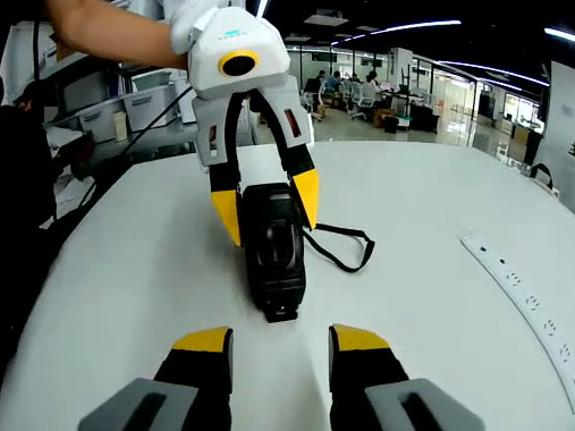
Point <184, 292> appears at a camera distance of 20.3cm.
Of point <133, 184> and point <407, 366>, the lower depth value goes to point <407, 366>.
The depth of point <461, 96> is 448.4cm.
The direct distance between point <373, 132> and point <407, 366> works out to 428.9cm.
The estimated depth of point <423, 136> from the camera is 372.4cm.
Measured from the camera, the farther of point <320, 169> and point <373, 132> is point <373, 132>.
